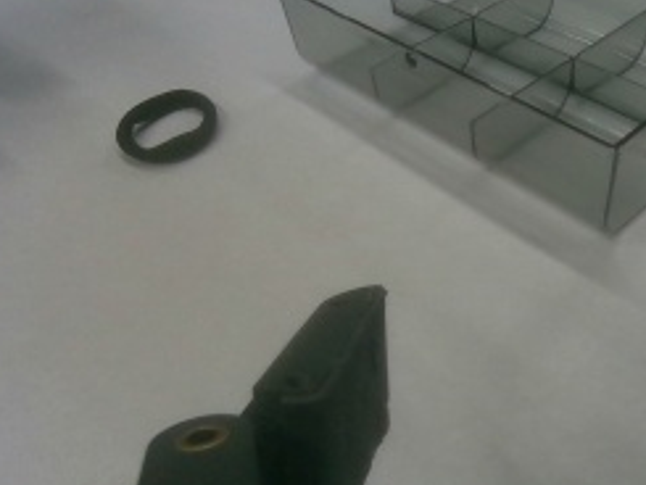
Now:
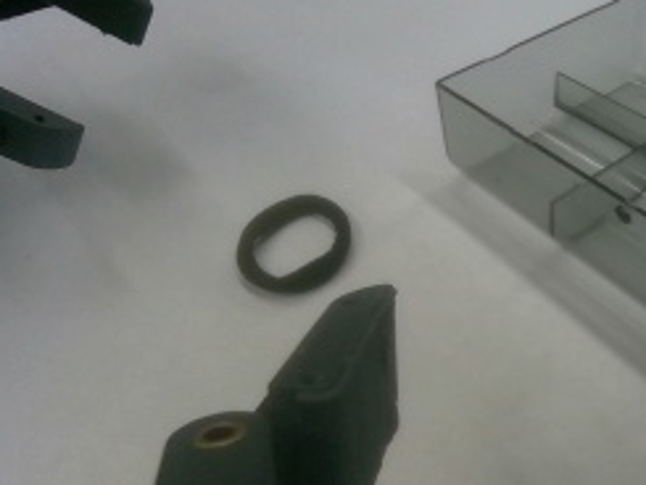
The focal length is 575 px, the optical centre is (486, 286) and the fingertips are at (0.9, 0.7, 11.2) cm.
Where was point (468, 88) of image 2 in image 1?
out of view
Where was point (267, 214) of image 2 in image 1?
[142, 107]
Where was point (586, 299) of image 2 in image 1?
[410, 148]
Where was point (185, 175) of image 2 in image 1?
[61, 82]
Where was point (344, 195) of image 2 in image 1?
[211, 89]
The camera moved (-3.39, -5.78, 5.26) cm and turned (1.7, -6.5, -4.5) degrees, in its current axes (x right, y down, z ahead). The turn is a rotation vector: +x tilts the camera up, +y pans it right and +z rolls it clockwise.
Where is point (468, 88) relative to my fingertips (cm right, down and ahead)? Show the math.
Same point in image 1: out of view, so can't triangulate
Estimated depth: about 21.8 cm
Right of the camera = (x - centre x) * depth / focal length = (468 - 486) * 21.8 / 575 = -0.7 cm
Down from the camera = (y - centre y) * depth / focal length = (88 - 286) * 21.8 / 575 = -7.5 cm
From the fingertips = (right, down, depth) - fingertips = (-0.7, -7.5, 21.8) - (0.9, 0.7, 11.2) = (-1.6, -8.2, 10.6) cm
Between the fingers? no
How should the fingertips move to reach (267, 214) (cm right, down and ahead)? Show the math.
Same point in image 1: (142, 107)
Lens distortion: small
Without the rotation = (142, 107) rotated by (-1.7, 6.5, 4.5) degrees = (241, 113)
Parallax in y = 113 - 214 = -101 px
Pixels from centre = 113 - 286 = -173 px
Depth = (focal length * move down - pixels from centre * move ahead) / parallax = (575 * (-5.78) - (-173) * 5.26) / (-101) = (-3323.5 - (-909.98)) / (-101) = -2413.52 / (-101) = 23.9 cm
Right of the camera = (x - centre x) * depth / focal length = (267 - 486) * 23.9 / 575 = -9.1 cm
Down from the camera = (y - centre y) * depth / focal length = (214 - 286) * 23.9 / 575 = -3.0 cm
From the fingertips = (right, down, depth) - fingertips = (-9.1, -3.0, 23.9) - (0.9, 0.7, 11.2) = (-10.0, -3.7, 12.7) cm
Between the fingers? no
